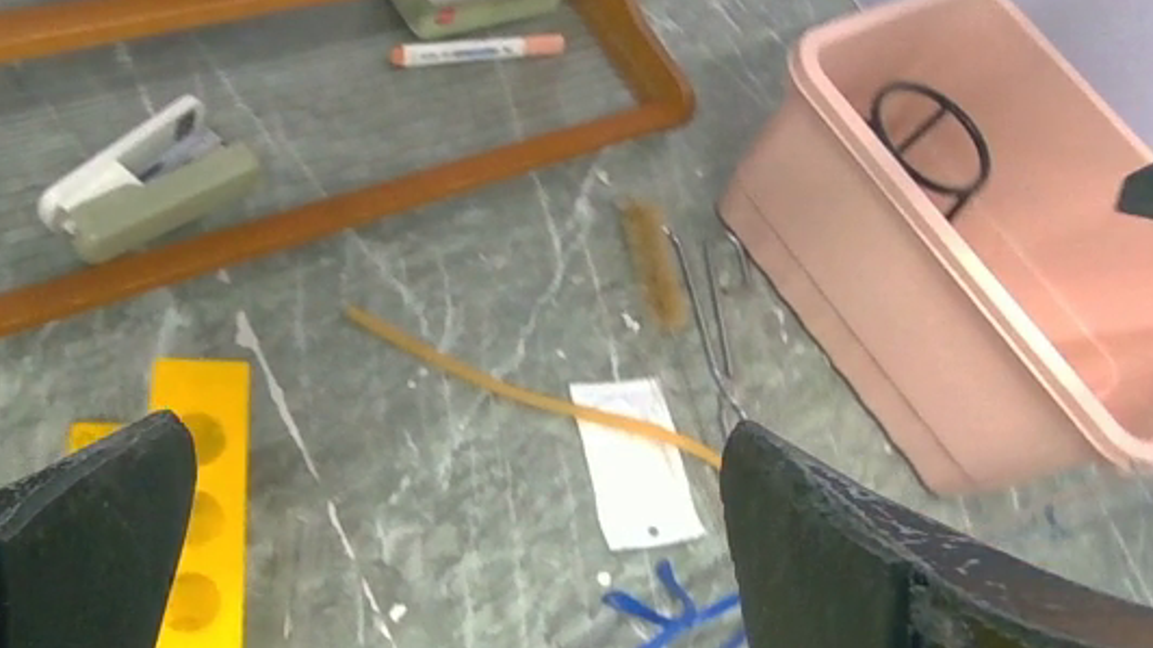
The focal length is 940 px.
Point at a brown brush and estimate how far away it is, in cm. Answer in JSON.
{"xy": [644, 226], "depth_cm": 60.9}
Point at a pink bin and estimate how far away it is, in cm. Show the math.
Location: (1110, 324)
Edges: (847, 378), (1123, 124)
Span in pixels = √((1123 - 847)² + (378 - 124)²) = 375 px
Actual span ≈ 23.5 cm
Depth = focal length × actual span / span in pixels = 940 × 23.5 / 375 = 58.9 cm
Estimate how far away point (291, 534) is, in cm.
45.4
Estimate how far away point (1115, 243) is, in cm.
60.4
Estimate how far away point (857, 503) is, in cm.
10.5
